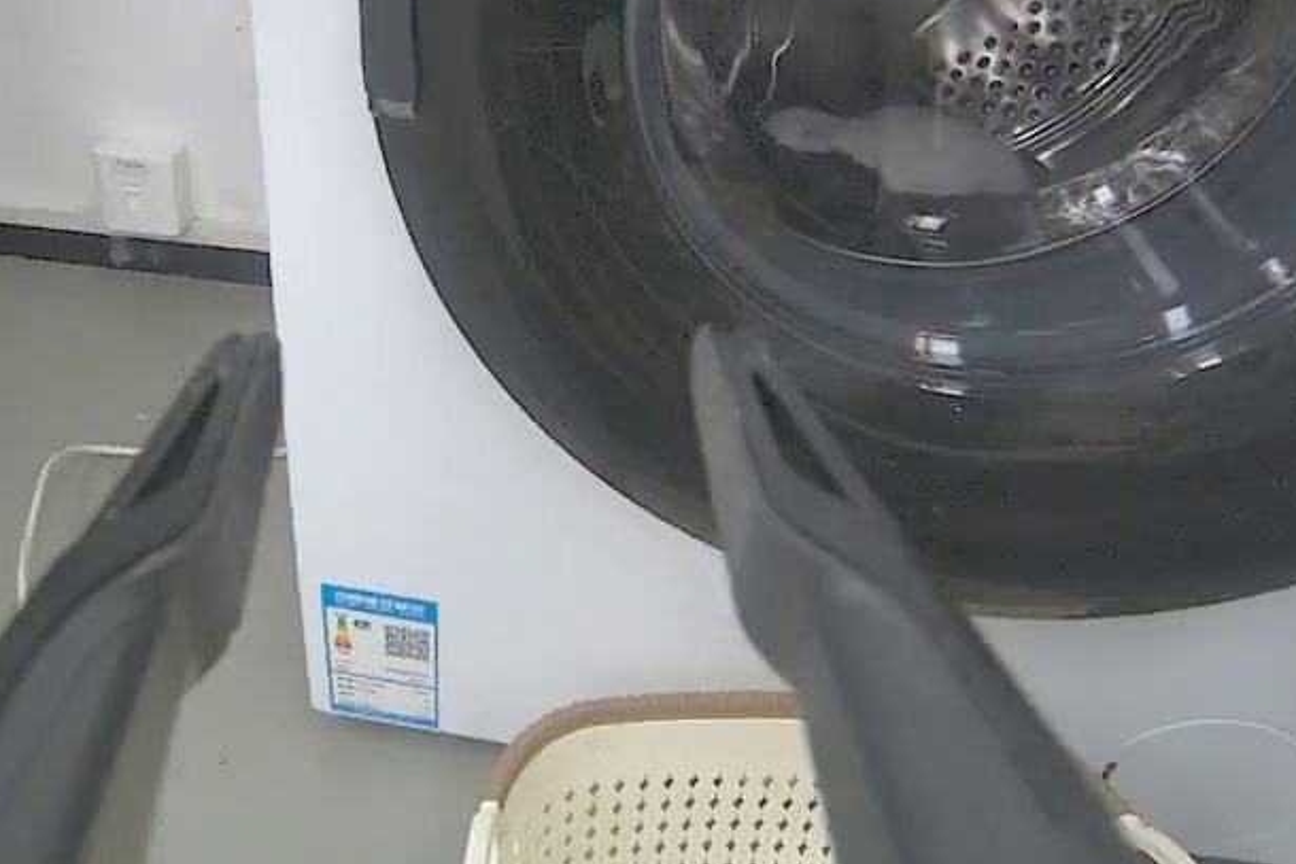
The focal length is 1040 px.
Operator: If the wall socket were nudged slightly to the right from the camera's view, would the wall socket and the printed notice end up closer together or further apart?
Robot: Closer together.
Operator: Is the wall socket's center x pixel coordinate less than the printed notice's?
Robot: Yes.
Operator: If this scene were split into depth-ordered layers for compositing, would the layer for the wall socket sit below the layer for the printed notice?
Robot: Yes.
